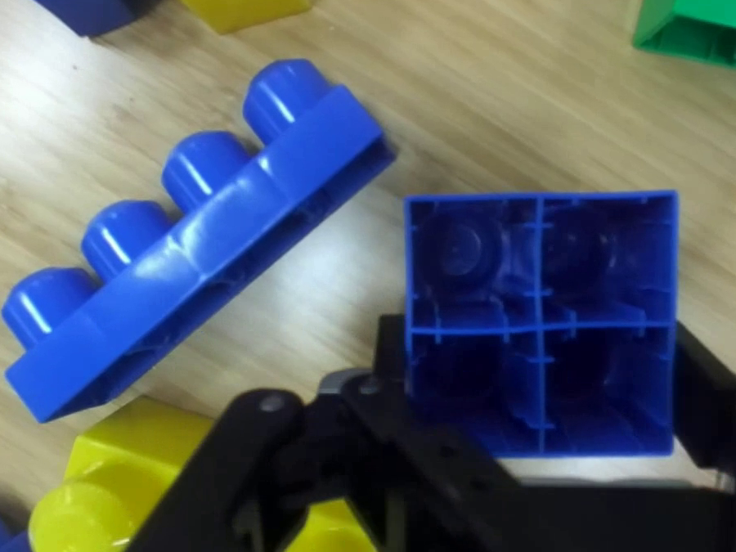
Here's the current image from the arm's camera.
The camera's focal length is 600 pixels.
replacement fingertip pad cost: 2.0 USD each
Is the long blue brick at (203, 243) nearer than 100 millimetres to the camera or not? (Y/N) N.
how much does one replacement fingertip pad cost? One replacement fingertip pad costs 2.0 USD.
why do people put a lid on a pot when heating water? A lid traps heat and steam, so the water boils faster.
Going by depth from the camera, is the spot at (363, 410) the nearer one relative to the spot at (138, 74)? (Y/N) Y.
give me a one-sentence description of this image A black gripper holds a toy brick with its hollow underside showing, above a wood-grain surface with other plastic bricks scattered around.
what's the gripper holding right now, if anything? a square blue toy brick
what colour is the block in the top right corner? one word Green
